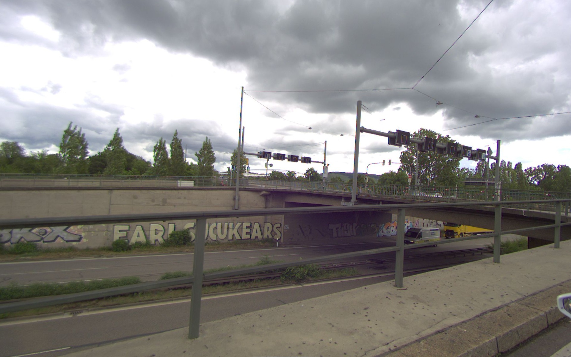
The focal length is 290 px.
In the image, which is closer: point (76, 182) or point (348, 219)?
point (76, 182)

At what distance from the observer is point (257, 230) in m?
36.9

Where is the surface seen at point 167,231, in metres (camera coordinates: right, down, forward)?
(-12.90, 5.28, 31.54)

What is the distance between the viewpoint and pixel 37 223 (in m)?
26.0

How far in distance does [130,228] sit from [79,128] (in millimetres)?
22325

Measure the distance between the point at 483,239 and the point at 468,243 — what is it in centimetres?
668

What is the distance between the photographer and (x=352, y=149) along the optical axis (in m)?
25.2

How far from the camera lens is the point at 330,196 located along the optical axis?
30388 mm

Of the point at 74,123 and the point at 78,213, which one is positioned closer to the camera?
the point at 78,213

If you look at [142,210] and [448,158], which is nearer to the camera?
[142,210]

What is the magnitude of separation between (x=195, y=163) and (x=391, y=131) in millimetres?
35748

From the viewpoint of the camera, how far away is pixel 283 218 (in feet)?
126

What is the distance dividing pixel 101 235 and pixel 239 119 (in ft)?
61.0

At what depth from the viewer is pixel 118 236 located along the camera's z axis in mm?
28891

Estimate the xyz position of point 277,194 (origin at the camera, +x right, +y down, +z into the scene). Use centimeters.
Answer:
(-137, 172, 3835)

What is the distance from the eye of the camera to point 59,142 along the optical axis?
35376 millimetres

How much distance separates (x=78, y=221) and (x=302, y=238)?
25.4m

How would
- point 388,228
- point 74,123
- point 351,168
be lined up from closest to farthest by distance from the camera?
point 351,168
point 74,123
point 388,228

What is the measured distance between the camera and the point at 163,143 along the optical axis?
4167 centimetres

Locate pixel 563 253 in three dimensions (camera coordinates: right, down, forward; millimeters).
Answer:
(5198, 1313, 5524)

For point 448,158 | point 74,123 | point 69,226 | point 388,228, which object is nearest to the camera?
point 69,226

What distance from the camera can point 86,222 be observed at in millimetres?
27920

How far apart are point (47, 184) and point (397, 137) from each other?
106 feet
